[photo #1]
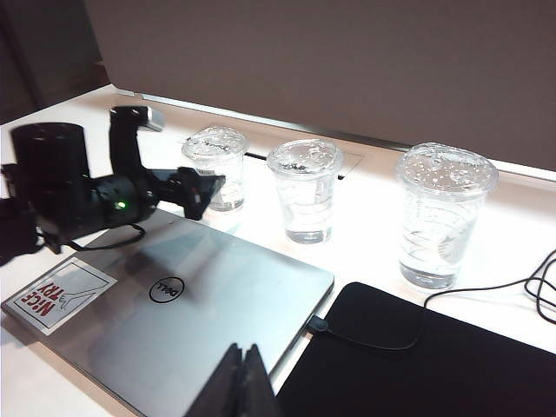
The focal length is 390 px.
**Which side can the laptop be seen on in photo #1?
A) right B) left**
B) left

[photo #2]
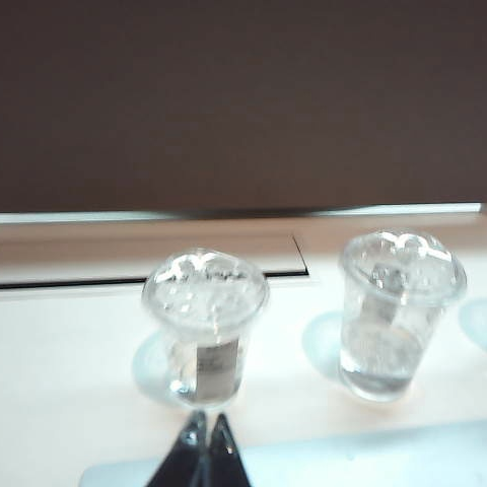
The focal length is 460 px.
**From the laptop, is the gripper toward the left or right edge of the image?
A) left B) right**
A) left

